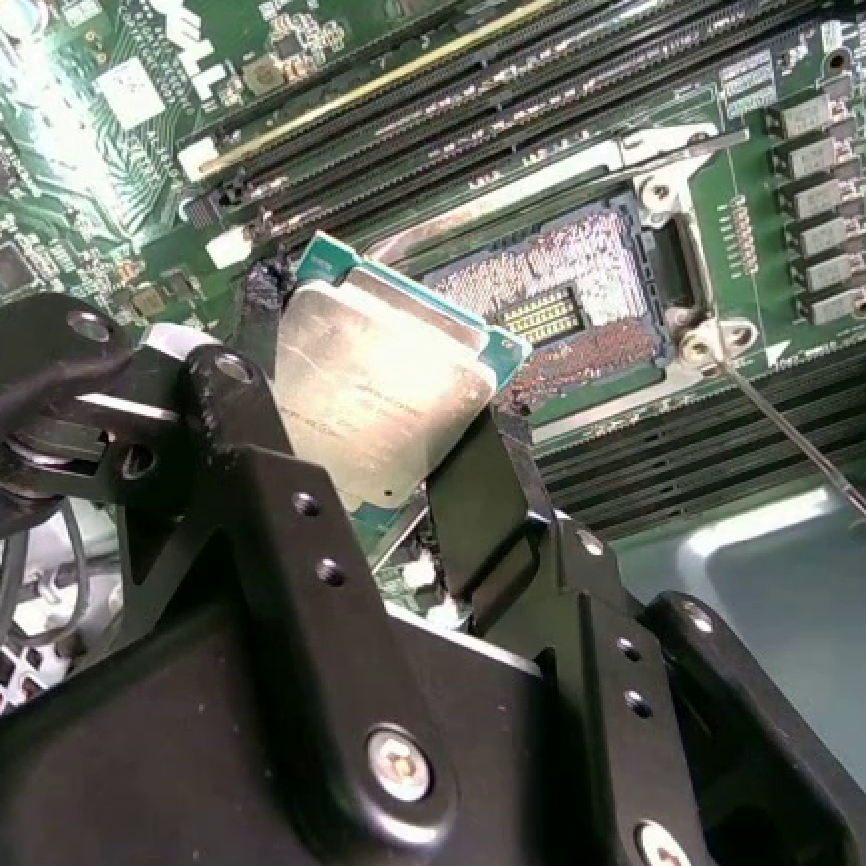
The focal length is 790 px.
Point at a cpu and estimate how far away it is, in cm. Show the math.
Location: (379, 381)
Endpoints: (277, 341), (459, 439)
Span in the image = sqrt((459 - 277)^2 + (439 - 341)^2) = 207 px
Real span ≈ 4.0 cm
Distance from the camera = focal length * real span / span in the image = 790 * 4.0 / 207 = 15.3 cm
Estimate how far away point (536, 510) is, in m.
0.13
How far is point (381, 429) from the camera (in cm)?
15.1
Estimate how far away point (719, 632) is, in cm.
11.1
